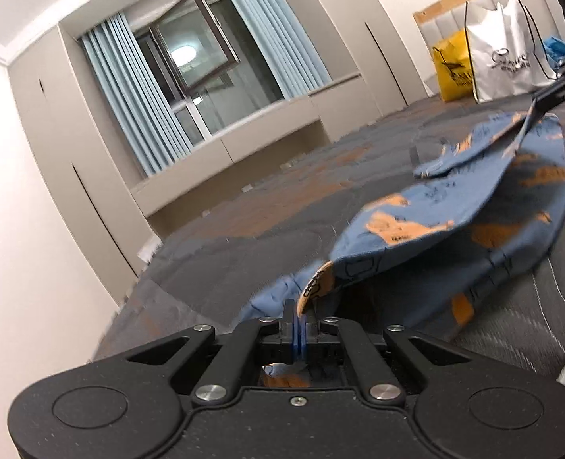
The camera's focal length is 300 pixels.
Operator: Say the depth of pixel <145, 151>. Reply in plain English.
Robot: That's 2.22 m.
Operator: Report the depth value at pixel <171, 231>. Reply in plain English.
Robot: Looks like 2.22 m.
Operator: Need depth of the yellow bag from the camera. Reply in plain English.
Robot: That's 0.90 m.
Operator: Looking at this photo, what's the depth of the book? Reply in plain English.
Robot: This photo doesn't show any book.
